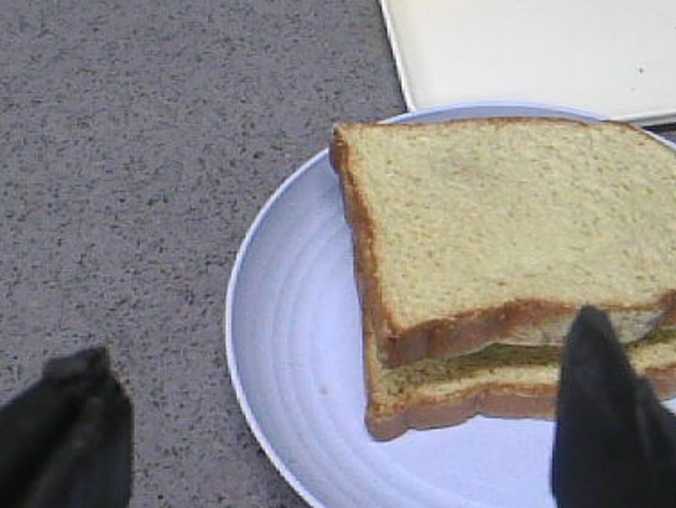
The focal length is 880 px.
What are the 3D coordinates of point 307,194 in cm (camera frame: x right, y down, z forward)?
(-1.3, -2.6, 38.4)

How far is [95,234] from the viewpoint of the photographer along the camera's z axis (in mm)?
409

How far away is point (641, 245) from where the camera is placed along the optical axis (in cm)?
31.5

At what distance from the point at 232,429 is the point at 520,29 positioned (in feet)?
0.927

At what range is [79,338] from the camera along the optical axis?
1.218 feet

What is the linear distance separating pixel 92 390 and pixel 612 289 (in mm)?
232

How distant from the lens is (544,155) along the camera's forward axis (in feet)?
1.146

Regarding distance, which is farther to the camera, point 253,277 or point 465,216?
point 253,277

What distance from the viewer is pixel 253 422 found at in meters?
0.305

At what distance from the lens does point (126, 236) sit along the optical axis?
0.407 metres

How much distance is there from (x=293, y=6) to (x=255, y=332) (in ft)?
0.819

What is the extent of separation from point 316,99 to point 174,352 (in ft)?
0.543

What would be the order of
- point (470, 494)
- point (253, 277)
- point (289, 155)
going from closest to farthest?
point (470, 494) → point (253, 277) → point (289, 155)

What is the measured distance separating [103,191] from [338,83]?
0.136 meters

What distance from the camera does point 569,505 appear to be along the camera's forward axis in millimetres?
109

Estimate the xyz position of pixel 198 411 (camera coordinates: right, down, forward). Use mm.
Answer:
(-54, 61, 347)

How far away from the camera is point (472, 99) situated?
45.2 cm

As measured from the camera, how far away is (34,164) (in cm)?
44.1

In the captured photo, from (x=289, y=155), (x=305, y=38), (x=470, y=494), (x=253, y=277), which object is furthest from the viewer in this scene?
(x=305, y=38)

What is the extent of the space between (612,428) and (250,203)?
1.081 feet

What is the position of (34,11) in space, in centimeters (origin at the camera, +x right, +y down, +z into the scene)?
(-18.1, -14.5, 52.7)

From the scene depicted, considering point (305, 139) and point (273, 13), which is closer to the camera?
point (305, 139)

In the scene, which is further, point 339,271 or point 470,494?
point 339,271
